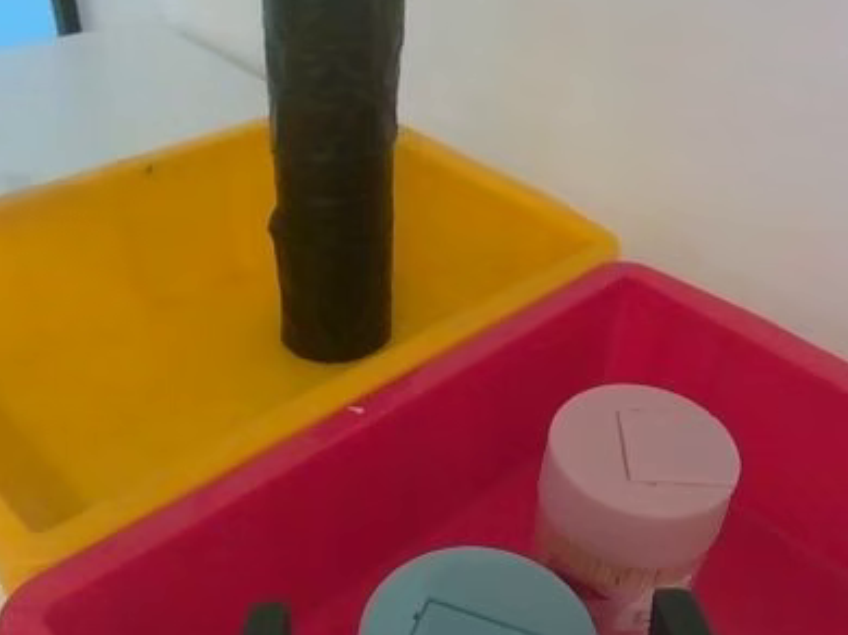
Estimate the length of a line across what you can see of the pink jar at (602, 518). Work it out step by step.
Real span ≈ 4.5 cm
Edges: (539, 487), (698, 567)
Span in the image = √((698 - 539)² + (567 - 487)²) = 178 px
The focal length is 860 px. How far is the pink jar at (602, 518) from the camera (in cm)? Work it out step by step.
Distance = focal length · real span / span in the image = 860 · 4.5 / 178 = 21.7 cm
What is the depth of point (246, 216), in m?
0.381
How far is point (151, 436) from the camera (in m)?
0.326
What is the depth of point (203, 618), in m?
0.230
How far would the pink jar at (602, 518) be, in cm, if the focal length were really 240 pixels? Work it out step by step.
Distance = focal length · real span / span in the image = 240 · 4.5 / 178 = 6.1 cm
